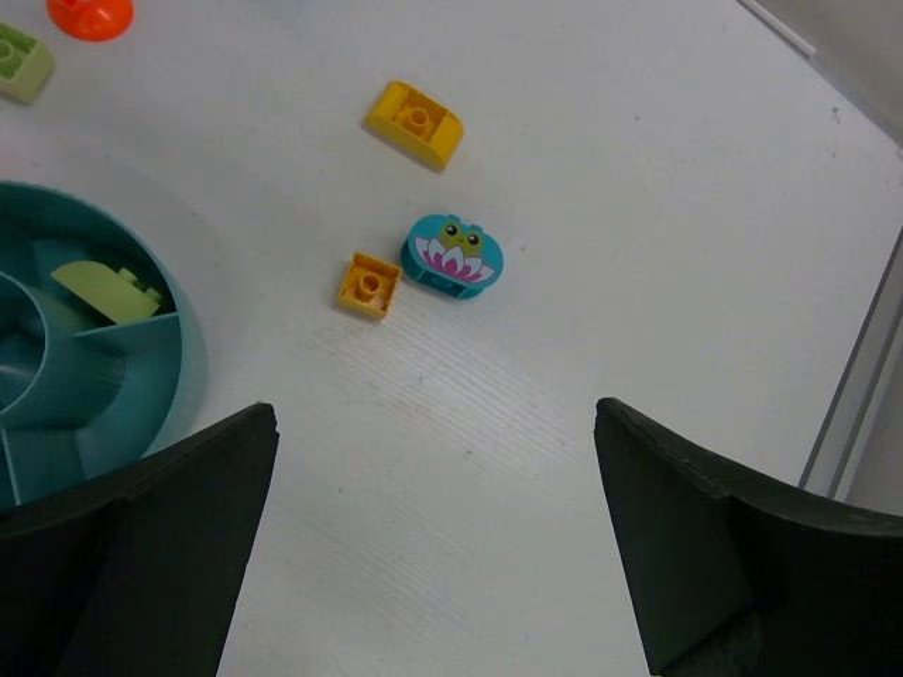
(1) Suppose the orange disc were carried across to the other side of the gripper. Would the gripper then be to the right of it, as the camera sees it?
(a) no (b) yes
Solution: a
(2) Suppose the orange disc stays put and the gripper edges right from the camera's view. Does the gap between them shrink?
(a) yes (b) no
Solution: b
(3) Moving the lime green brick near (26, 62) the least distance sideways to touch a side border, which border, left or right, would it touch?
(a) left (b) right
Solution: a
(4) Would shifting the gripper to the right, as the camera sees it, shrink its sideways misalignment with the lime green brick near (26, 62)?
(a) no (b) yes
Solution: a
